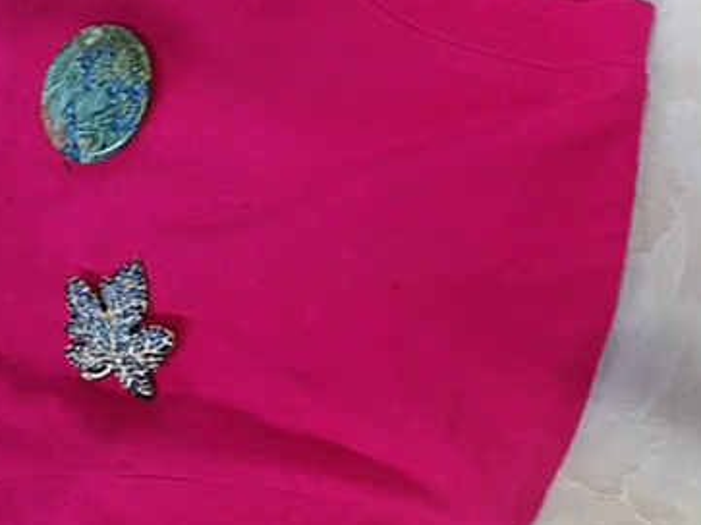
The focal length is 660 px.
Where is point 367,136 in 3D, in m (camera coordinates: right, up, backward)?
(0.004, 0.032, -0.166)

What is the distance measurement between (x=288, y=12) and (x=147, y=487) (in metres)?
0.138

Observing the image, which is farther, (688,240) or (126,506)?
(126,506)

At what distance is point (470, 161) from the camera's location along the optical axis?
158mm

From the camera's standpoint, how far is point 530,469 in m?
0.160

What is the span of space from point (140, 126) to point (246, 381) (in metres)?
0.079

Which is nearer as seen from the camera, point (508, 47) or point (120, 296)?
point (508, 47)

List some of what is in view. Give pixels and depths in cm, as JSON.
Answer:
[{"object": "leaf brooch", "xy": [118, 332], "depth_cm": 18.4}]

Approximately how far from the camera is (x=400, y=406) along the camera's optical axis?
0.165 metres

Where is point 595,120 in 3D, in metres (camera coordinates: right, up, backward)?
(0.061, 0.035, -0.153)

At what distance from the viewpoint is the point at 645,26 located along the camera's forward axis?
15.1cm

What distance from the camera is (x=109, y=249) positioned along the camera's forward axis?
0.187 metres

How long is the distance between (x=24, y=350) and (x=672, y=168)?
202 millimetres

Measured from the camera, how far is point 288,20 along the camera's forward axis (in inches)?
6.73

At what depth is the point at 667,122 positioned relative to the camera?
0.504ft

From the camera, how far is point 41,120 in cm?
19.4
